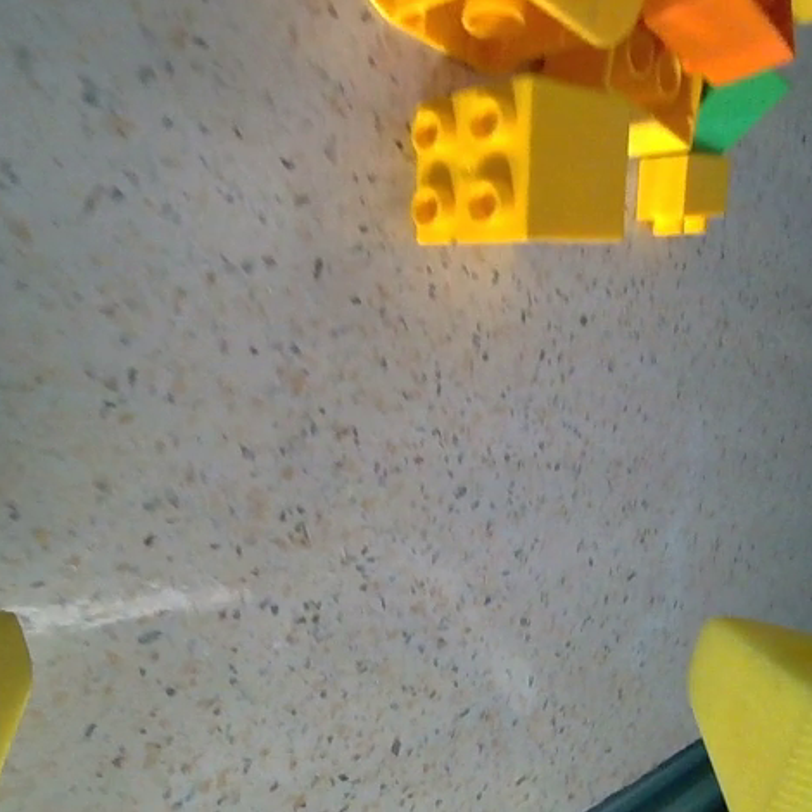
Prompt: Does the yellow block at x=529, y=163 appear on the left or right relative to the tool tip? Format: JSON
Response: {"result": "right"}

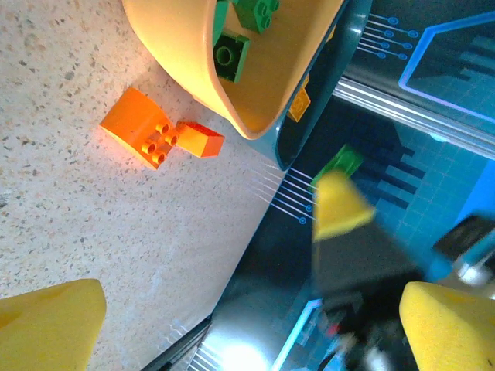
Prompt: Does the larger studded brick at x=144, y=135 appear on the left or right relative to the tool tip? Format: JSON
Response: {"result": "left"}

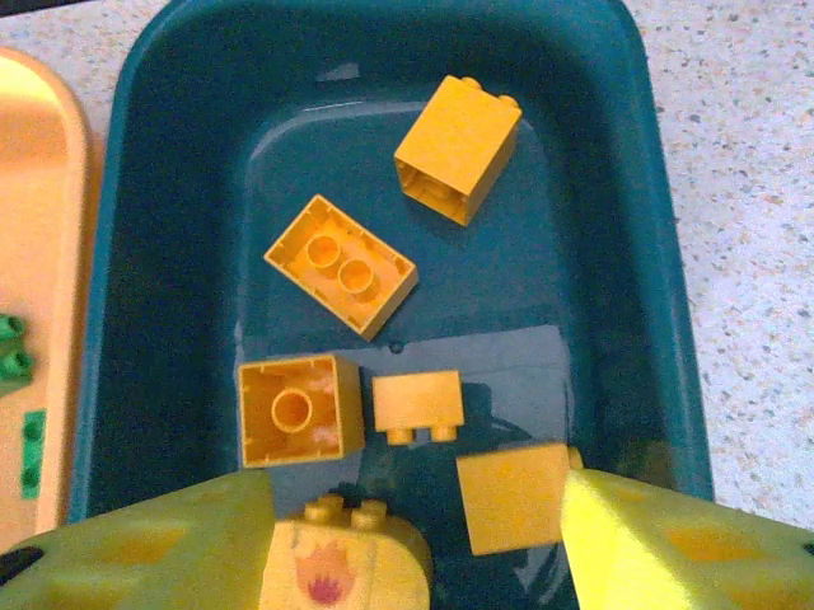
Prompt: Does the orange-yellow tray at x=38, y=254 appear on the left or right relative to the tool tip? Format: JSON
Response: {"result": "left"}

